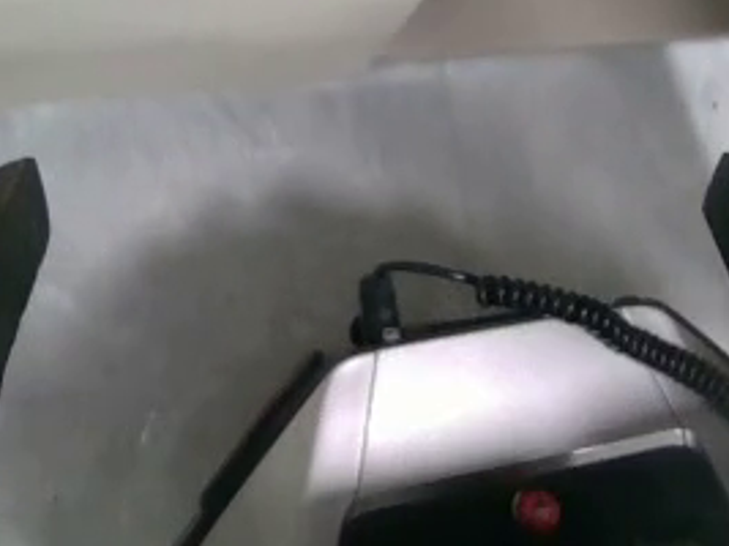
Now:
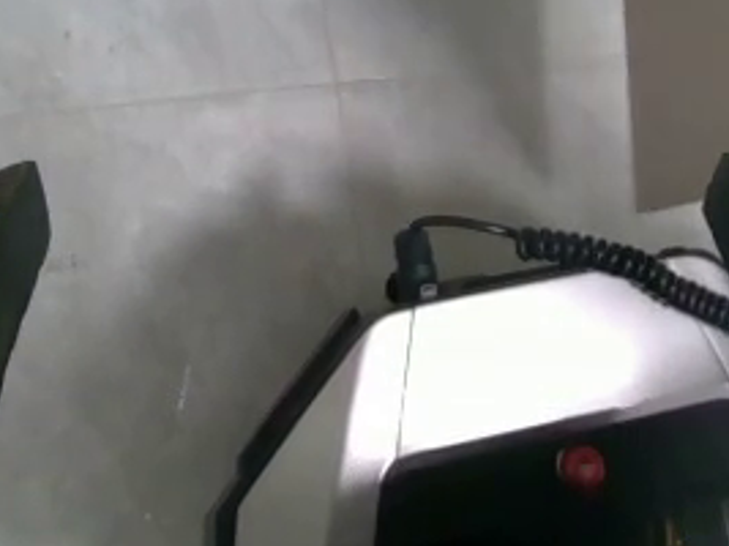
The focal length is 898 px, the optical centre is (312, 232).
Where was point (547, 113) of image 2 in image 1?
hidden
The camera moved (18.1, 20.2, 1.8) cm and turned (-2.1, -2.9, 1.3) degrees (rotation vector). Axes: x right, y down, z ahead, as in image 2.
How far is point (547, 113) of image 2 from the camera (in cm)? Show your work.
In image 1: hidden, so can't triangulate
Estimated depth ≈ 84.6 cm
